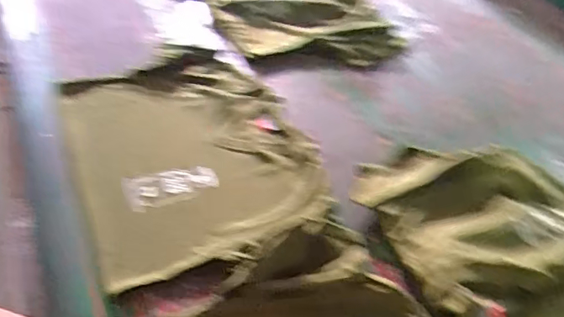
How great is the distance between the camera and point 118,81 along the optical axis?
966mm

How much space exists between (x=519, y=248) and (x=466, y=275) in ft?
0.348

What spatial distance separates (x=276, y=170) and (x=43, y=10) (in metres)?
0.876

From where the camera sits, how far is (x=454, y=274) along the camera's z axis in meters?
0.659

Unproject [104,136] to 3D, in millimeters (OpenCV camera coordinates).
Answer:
(-293, -36, 858)

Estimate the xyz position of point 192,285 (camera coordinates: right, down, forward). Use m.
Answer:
(-0.112, 0.160, 0.657)

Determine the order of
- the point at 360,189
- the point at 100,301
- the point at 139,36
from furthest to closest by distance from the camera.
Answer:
the point at 139,36 → the point at 360,189 → the point at 100,301

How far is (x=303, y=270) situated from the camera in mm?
666

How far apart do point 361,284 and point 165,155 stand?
1.230ft

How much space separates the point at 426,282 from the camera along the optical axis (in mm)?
671

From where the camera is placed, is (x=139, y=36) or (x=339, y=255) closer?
(x=339, y=255)

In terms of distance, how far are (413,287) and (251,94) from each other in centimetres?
46.4

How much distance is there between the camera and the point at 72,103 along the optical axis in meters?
0.910

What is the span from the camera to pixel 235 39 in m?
1.156

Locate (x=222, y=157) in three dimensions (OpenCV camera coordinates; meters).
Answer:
(-0.097, -0.001, 0.850)

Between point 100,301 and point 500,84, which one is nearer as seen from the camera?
point 100,301

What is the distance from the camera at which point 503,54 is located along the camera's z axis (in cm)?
105.1

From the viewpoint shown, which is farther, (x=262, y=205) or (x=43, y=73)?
(x=43, y=73)

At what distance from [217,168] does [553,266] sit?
0.491m

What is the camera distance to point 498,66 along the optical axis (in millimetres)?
1036

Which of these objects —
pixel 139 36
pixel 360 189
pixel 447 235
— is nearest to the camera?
pixel 447 235

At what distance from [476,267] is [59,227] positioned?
23.38 inches

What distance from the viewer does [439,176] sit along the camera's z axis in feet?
2.638
